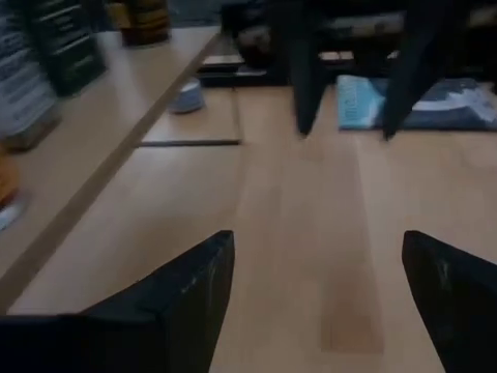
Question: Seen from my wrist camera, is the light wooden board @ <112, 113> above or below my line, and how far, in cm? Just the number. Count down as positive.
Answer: -3.0

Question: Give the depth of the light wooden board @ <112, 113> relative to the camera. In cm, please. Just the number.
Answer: 20.4

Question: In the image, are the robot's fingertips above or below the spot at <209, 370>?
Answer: above

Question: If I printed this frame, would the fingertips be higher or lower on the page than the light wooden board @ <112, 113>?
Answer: lower

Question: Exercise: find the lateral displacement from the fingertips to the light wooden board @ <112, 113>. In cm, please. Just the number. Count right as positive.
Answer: -11.9

